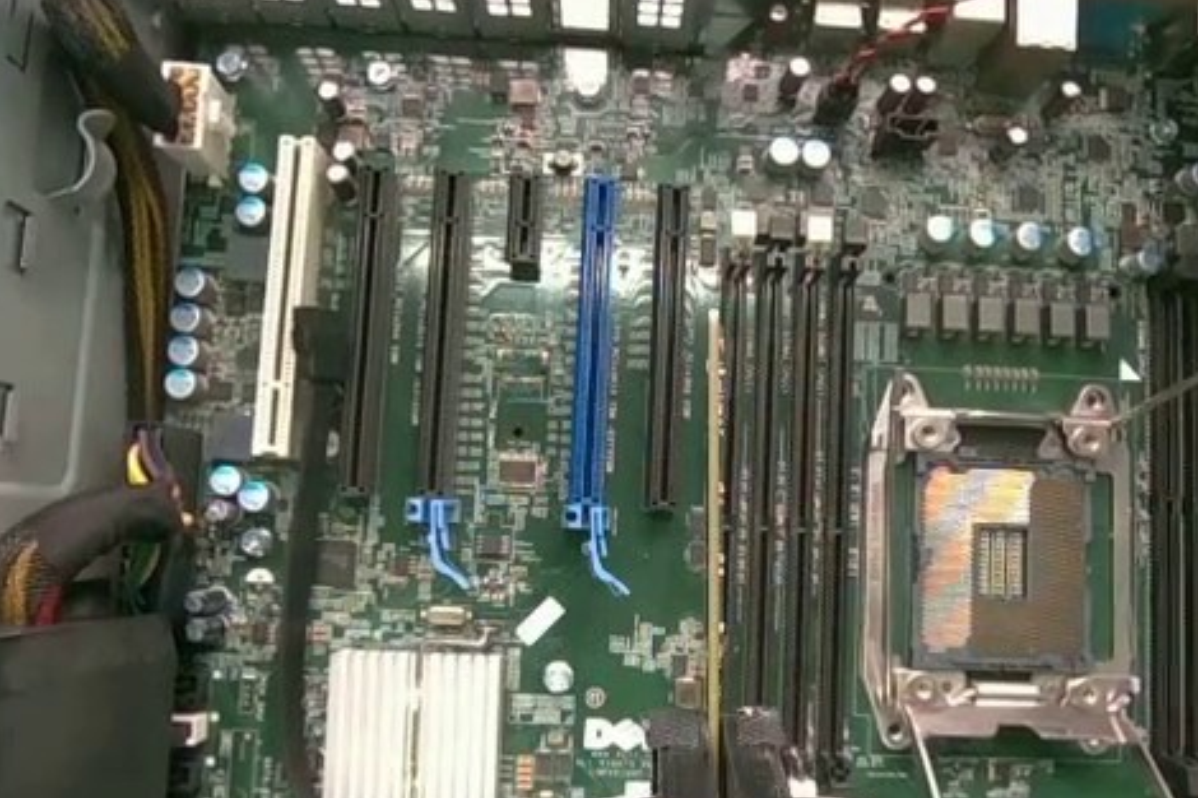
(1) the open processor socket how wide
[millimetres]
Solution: approximately 76 millimetres
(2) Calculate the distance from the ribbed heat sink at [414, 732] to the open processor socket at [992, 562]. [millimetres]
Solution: approximately 163 millimetres
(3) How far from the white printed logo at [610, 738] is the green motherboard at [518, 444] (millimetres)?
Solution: approximately 83 millimetres
